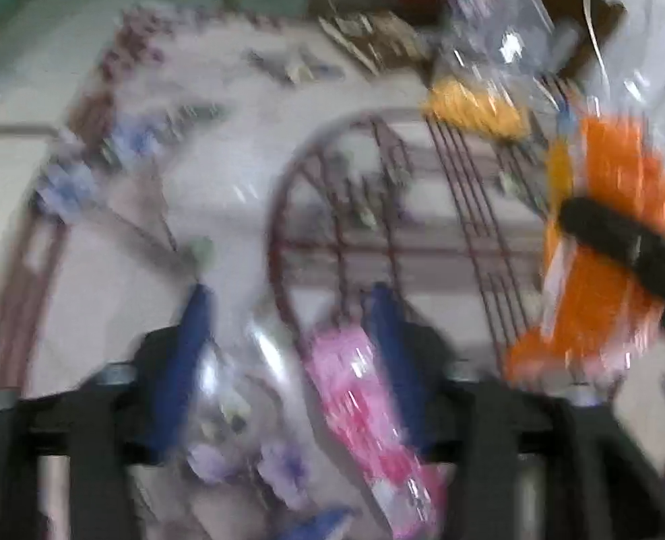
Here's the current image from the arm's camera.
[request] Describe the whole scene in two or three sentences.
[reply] Two black gripper fingers with blue inner faces reach over a glossy surface printed with flowers and brown lines. A pink package lies near the fingers, while an orange package, a clear bag with something yellow in it and a brown packet are farther up. The picture is blurred, and light glints off the shiny plastic.
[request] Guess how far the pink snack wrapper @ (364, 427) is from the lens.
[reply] About 28.0cm
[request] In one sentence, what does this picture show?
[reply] A blurry view of a dark gripper with blue-lined fingers over a shiny, flower-patterned surface with several colorful packages on it.
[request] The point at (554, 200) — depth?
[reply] About 14.6cm
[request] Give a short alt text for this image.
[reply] Gripper above packages on floral surface
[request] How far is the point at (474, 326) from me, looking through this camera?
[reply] About 36.1cm
